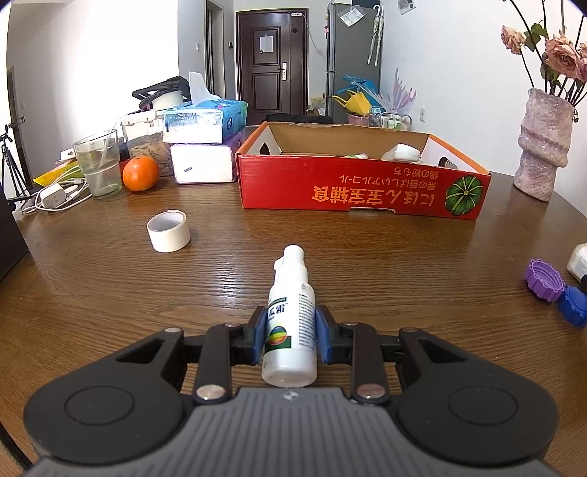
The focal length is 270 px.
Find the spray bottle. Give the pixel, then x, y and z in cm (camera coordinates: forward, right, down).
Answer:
(292, 319), at (13.0, 0.0, 3.6)

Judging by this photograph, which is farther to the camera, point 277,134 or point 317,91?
point 317,91

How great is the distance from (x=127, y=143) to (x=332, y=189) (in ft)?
1.249

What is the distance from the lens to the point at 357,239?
0.282m

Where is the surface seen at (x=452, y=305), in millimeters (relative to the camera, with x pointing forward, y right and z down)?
(201, 137, 52)

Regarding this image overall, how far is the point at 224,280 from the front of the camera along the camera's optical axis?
0.231 metres

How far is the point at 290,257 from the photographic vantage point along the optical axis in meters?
0.175

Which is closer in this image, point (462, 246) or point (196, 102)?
point (462, 246)

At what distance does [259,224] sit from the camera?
306 millimetres

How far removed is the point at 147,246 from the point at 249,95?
15.007 ft

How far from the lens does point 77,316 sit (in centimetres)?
18.2

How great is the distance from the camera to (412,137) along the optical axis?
0.468 m

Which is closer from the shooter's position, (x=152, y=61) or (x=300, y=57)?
(x=152, y=61)

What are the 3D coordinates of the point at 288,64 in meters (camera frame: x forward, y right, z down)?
(3.757, -0.070, -2.916)

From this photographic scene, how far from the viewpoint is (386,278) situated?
232mm

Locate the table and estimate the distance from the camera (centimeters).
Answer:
[110, 286], 21.7 centimeters

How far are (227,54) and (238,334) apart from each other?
4.413m

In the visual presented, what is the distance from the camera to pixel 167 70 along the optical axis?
2.008 m

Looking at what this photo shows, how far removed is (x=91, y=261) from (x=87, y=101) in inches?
125.68
